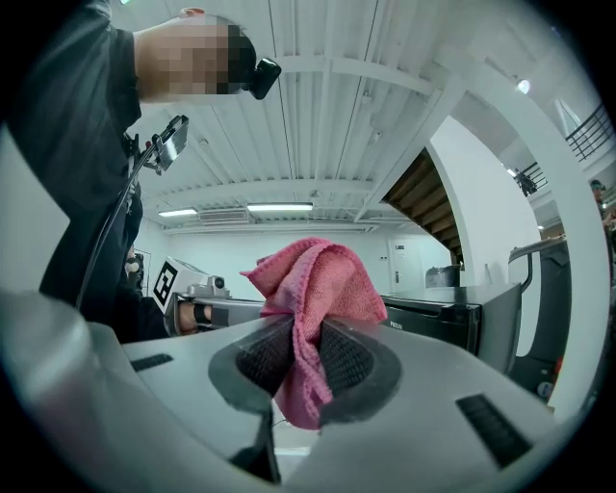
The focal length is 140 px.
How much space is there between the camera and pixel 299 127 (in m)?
1.431

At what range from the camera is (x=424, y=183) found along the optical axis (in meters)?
1.802

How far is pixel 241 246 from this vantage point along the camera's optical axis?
12.237ft

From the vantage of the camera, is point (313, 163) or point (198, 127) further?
point (313, 163)

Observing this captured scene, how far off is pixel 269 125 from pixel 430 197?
263.3 centimetres

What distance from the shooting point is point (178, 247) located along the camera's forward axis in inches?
145.73

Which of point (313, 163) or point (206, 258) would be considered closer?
point (313, 163)

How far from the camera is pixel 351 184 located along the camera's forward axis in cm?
231.7

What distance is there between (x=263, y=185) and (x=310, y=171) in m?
0.830

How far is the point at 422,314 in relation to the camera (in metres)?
0.271

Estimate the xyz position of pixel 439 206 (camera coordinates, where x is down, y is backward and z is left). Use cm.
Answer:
(-62.8, -192.8, -229.1)

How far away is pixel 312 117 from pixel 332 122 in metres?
0.235

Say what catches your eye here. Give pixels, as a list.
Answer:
- pink cloth [317,280]

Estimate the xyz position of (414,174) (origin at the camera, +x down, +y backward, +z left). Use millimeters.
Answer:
(-1015, -1742, -1614)

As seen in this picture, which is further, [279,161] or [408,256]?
[408,256]

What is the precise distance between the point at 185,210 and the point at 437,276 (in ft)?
16.154

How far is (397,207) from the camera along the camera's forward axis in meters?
2.501

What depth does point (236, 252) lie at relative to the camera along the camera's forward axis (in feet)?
12.101
